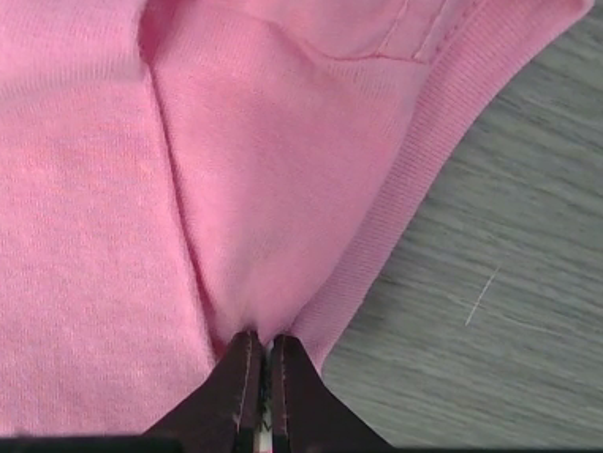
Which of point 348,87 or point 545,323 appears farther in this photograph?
point 545,323

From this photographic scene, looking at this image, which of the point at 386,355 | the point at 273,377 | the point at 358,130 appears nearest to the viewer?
the point at 273,377

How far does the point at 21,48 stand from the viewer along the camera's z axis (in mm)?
120

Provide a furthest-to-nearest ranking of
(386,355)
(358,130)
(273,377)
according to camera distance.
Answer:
(386,355), (358,130), (273,377)

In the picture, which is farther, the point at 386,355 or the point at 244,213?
the point at 386,355

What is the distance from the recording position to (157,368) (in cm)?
14.9

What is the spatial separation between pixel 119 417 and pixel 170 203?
0.195ft

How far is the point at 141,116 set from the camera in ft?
0.425

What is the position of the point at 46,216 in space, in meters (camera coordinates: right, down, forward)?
(-0.057, -0.002, 0.136)

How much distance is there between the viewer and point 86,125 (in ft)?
0.426

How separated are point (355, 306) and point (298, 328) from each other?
0.014m

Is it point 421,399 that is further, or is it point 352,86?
point 421,399

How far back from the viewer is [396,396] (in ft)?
0.522

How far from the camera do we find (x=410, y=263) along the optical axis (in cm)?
14.5

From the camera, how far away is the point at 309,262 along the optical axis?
139 millimetres

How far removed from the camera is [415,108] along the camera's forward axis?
13.2 cm

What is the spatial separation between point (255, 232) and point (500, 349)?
2.72 inches

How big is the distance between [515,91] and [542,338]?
6.1cm

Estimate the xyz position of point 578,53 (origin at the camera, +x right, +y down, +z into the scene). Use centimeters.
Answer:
(5.6, -3.5, 12.9)

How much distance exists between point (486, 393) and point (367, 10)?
98 millimetres

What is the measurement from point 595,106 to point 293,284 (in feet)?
0.243

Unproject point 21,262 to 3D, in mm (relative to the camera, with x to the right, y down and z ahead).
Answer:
(-64, 8, 139)

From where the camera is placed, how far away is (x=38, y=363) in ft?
0.486
